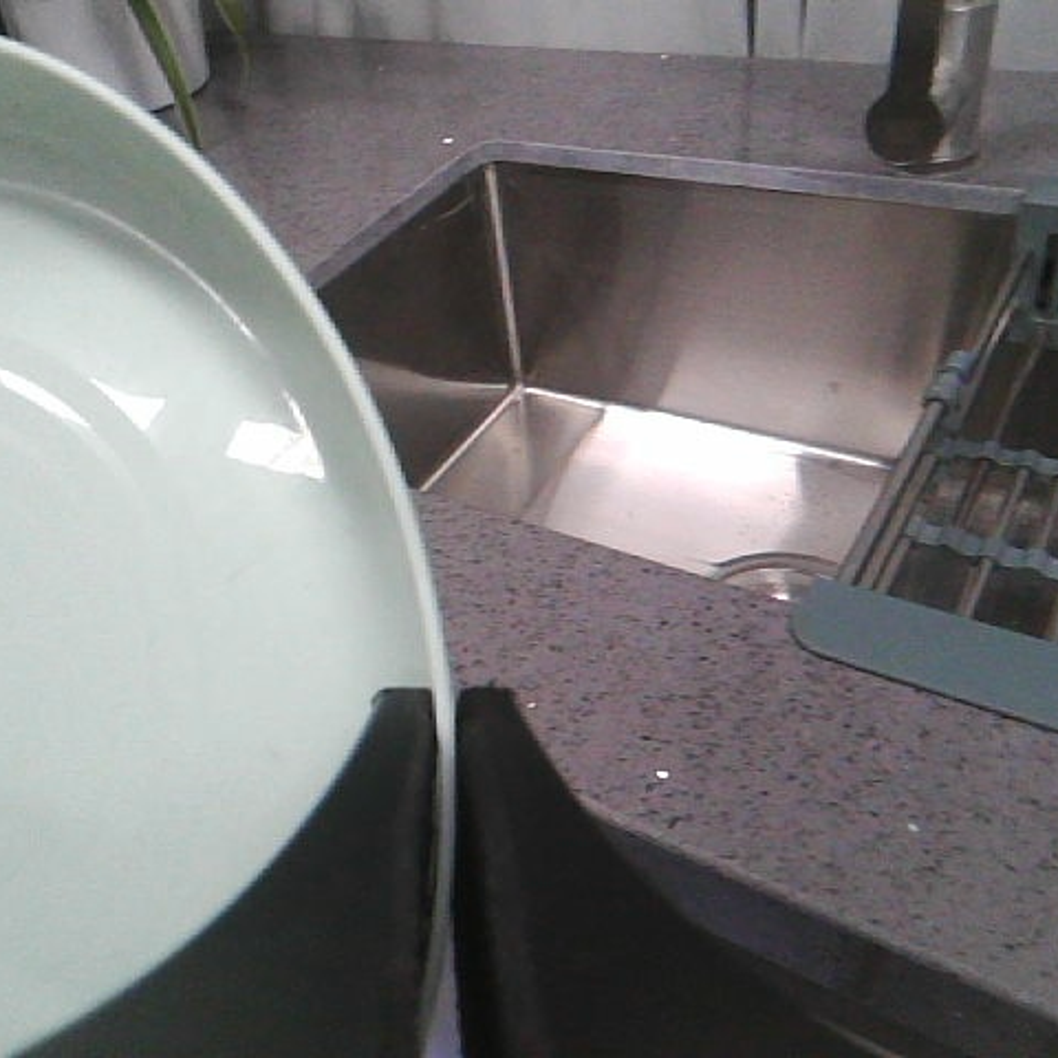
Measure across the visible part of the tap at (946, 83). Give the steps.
True span ≈ 4.9 cm
Edge pixels: (892, 76), (982, 89)
Span in the image = √((982 − 892)² + (89 − 76)²) = 91 px
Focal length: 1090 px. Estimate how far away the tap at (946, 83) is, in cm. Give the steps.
Depth = focal length × true span / span in the image = 1090 × 4.9 / 91 = 58.7 cm
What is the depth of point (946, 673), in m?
0.353
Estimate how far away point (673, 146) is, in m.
0.735
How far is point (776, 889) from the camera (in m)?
0.298
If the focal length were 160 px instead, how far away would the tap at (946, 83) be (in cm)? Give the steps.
Depth = focal length × true span / span in the image = 160 × 4.9 / 91 = 8.6 cm
